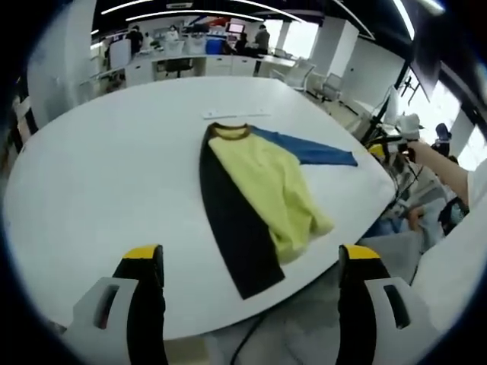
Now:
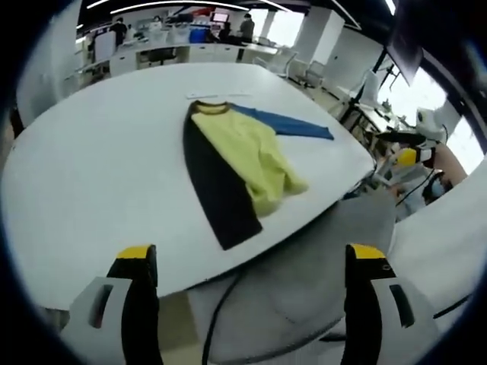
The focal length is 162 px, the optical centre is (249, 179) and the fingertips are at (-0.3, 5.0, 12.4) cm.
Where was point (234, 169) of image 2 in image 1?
[256, 210]
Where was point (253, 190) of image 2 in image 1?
[276, 236]
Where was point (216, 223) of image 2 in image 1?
[234, 268]
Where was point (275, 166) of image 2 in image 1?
[301, 205]
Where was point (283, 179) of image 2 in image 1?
[309, 223]
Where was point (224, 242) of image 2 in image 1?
[243, 290]
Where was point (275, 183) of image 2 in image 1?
[300, 226]
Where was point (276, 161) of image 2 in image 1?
[302, 200]
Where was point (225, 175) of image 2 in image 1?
[246, 215]
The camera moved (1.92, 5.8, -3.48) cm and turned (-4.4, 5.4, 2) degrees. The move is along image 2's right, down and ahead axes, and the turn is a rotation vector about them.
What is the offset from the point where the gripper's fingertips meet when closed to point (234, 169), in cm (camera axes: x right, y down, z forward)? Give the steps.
In image 1: (256, 210)
Lens distortion: small
With the camera's turn undone = (256, 210) rotated by (4.4, -5.4, -2) degrees = (242, 197)
Parallax in y = 197 - 169 = 28 px
Pixels from centre = 197 - 179 = 18 px
Depth = (focal length * move down - pixels from centre * move ahead) / parallax = (162 * 5.8 - 18 * (-3.48)) / 28 = (939.6 - (-62.64)) / 28 = 1002.24 / 28 = 35.8 cm
Right of the camera ~ -3.4 cm
Down from the camera ~ -2.0 cm
From the fingertips = (right, down, depth) - fingertips = (-3.4, -2.0, 35.8) - (-0.3, 5.0, 12.4) = (-3.1, -7.0, 23.4) cm
Would the fingertips close on that exact spot? no
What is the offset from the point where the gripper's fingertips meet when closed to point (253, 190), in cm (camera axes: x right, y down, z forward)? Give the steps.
In image 1: (276, 236)
Lens distortion: too large to triangulate
Estimated depth ~ 33.0 cm
Right of the camera ~ 0.6 cm
Down from the camera ~ 2.3 cm
From the fingertips = (right, down, depth) - fingertips = (0.6, 2.3, 33.0) - (-0.3, 5.0, 12.4) = (0.9, -2.7, 20.6) cm
Would the fingertips close on that exact spot? no
